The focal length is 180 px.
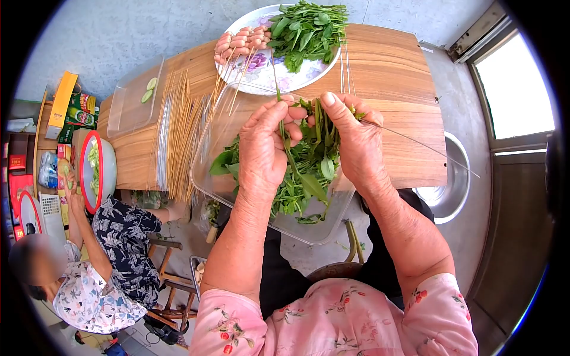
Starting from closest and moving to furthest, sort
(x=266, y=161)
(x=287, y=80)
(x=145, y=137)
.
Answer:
(x=266, y=161)
(x=287, y=80)
(x=145, y=137)

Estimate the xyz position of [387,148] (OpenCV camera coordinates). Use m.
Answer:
(0.258, -0.069, 0.384)

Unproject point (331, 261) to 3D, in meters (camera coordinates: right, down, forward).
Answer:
(0.219, 0.372, 0.724)

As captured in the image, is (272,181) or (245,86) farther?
(245,86)

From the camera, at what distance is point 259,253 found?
0.829 ft

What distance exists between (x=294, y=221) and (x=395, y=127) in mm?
344

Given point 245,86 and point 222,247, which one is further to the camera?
point 245,86

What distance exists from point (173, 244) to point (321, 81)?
1.056 m

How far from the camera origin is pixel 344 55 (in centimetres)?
35.8

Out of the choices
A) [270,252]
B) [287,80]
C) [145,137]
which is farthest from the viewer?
[145,137]

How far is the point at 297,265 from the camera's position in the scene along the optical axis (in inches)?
29.27

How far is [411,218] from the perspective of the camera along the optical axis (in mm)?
191

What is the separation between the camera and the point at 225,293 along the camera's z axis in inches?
8.79

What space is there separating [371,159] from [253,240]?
0.183m

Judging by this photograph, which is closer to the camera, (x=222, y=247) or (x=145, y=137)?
(x=222, y=247)

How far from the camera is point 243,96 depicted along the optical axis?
0.422 m

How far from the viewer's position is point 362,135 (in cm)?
17.5

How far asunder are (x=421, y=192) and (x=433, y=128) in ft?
1.309

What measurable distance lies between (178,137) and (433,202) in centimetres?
101.8

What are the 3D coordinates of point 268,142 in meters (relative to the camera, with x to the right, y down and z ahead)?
(-0.016, -0.042, 0.216)

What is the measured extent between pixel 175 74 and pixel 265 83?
34.9cm

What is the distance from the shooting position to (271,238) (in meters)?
0.384

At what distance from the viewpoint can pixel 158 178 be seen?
0.503m
